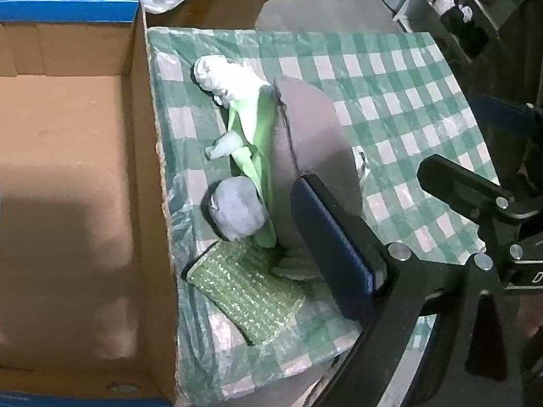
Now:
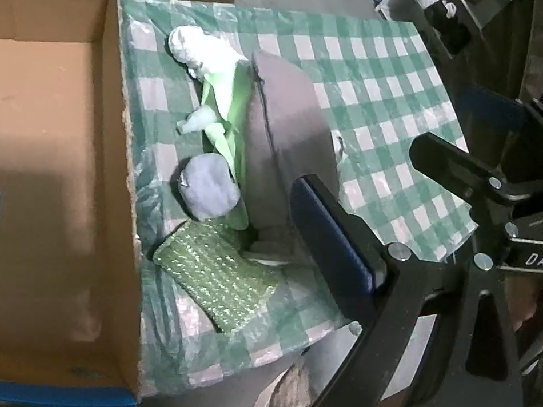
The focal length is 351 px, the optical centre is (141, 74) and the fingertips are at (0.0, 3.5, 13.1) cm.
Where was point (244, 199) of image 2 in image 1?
[272, 218]
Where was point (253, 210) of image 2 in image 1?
[280, 229]
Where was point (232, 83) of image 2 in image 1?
[256, 108]
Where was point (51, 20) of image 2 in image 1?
[81, 57]
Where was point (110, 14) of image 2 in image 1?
[138, 49]
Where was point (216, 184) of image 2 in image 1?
[244, 205]
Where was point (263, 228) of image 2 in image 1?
[291, 246]
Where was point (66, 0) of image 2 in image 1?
[94, 37]
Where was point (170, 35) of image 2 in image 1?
[195, 65]
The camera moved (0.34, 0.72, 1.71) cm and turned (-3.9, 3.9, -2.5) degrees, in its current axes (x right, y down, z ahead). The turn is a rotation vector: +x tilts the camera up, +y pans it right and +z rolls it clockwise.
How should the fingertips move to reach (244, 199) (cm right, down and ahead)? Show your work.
In image 1: (272, 218)
Lens distortion: too large to triangulate
Depth ≈ 28.4 cm
Right of the camera ≈ 9.0 cm
Down from the camera ≈ 10.9 cm
From the fingertips = (right, down, depth) − fingertips = (9.0, 10.9, 28.4) − (0.0, 3.5, 13.1) = (9.0, 7.4, 15.3) cm
Would closing now pinch that exact spot? no
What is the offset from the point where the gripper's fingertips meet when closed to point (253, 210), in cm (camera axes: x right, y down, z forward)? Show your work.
In image 1: (280, 229)
Lens distortion: too large to triangulate
Depth ≈ 27.3 cm
Right of the camera ≈ 9.6 cm
Down from the camera ≈ 11.7 cm
From the fingertips = (right, down, depth) − fingertips = (9.6, 11.7, 27.3) − (0.0, 3.5, 13.1) = (9.6, 8.2, 14.2) cm
Would closing now pinch that exact spot? no
